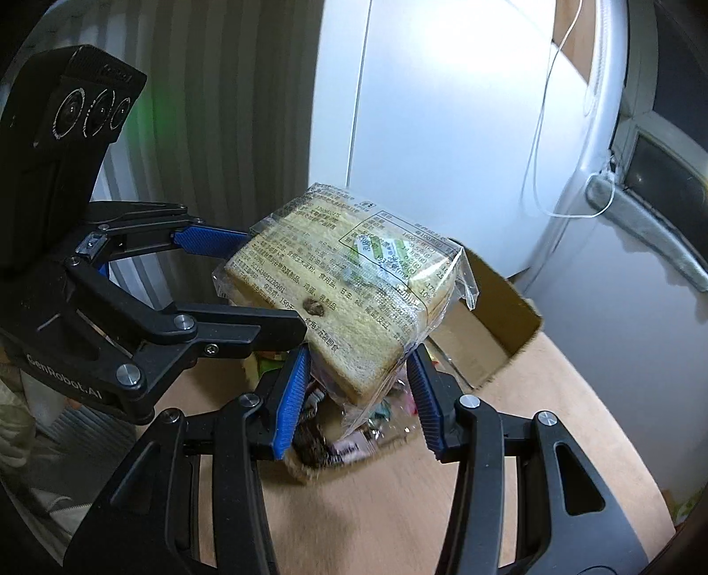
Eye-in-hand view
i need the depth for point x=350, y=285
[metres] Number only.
0.125
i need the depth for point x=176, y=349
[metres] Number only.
0.069
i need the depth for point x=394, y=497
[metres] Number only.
0.153
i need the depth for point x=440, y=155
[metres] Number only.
0.267
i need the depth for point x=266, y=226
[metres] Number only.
0.157
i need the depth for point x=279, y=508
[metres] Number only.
0.136
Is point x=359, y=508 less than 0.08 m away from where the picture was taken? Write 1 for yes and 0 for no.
0
